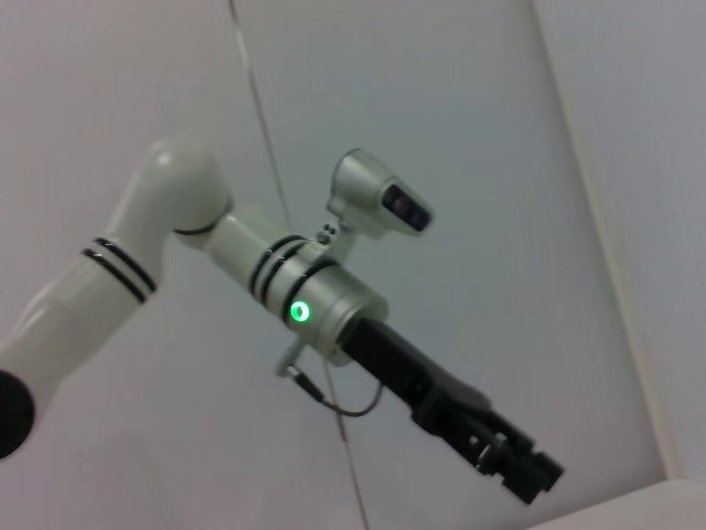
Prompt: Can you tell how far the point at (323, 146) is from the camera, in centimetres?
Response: About 81.6 centimetres.

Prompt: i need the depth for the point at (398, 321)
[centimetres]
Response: About 82.6 centimetres.

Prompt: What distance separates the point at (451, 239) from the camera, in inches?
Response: About 32.8 inches.

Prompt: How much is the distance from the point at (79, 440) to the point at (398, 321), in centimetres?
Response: About 39.5 centimetres.

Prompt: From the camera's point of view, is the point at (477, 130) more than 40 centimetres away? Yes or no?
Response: Yes.

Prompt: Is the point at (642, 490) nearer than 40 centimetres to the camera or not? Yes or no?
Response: No.

